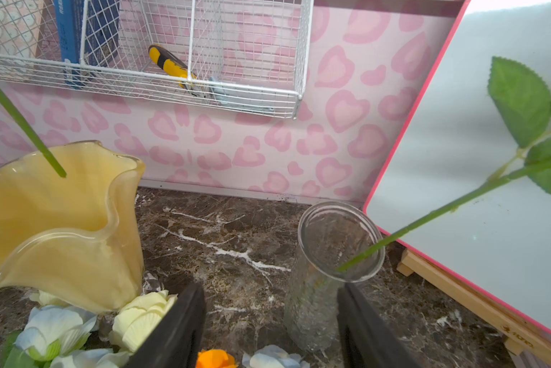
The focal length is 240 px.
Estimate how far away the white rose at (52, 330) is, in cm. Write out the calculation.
True size ≈ 6.6 cm
Opposite edges: (29, 318), (81, 345)
Apparent size = √((81 - 29)² + (345 - 318)²) = 59 px
Depth = focal length · true size / apparent size = 240 · 6.6 / 59 = 26.8 cm
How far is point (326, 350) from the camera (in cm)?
32.8
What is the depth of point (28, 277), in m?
0.181
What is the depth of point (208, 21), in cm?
36.5
